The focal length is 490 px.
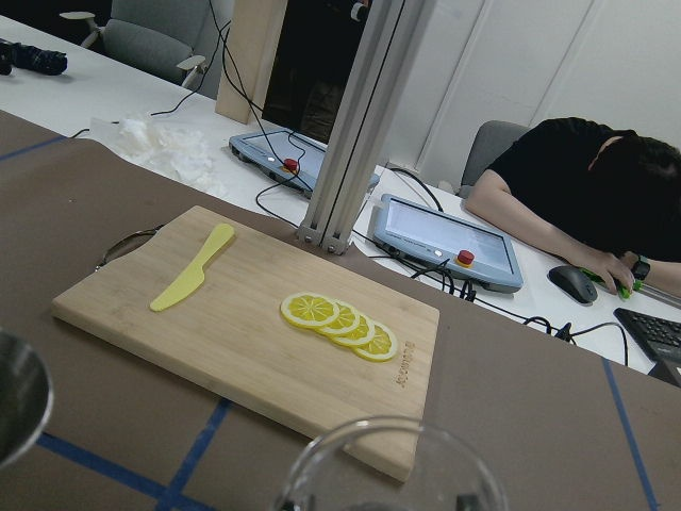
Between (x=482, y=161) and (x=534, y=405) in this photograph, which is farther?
(x=482, y=161)

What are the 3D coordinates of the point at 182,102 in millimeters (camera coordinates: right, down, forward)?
(-404, -383, 1248)

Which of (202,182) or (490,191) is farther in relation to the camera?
(490,191)

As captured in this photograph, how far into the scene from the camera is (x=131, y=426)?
0.362 m

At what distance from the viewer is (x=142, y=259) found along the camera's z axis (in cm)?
49.5

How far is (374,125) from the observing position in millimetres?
560

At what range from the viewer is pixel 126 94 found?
117.9cm

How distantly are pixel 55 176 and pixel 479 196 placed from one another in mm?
920

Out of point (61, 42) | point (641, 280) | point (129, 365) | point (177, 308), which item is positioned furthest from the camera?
point (61, 42)

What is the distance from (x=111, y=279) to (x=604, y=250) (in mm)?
1061

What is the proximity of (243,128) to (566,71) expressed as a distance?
5.436 ft

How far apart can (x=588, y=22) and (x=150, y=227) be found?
219.9cm

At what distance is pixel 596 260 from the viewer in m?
1.103

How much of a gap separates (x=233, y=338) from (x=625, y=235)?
3.235 feet

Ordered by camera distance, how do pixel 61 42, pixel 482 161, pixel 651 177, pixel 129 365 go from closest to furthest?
pixel 129 365 → pixel 651 177 → pixel 61 42 → pixel 482 161

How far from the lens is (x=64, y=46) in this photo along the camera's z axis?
1.338 meters

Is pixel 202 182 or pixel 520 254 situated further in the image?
pixel 520 254

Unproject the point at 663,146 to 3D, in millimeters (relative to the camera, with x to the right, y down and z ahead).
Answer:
(696, -232, 1061)

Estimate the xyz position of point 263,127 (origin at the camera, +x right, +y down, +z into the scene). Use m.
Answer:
(-0.206, -0.332, 1.290)

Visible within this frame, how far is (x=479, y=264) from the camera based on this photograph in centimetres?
93.6

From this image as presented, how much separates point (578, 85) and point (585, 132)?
3.853 feet

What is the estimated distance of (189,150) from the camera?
3.037 ft

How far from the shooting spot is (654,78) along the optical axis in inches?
83.95
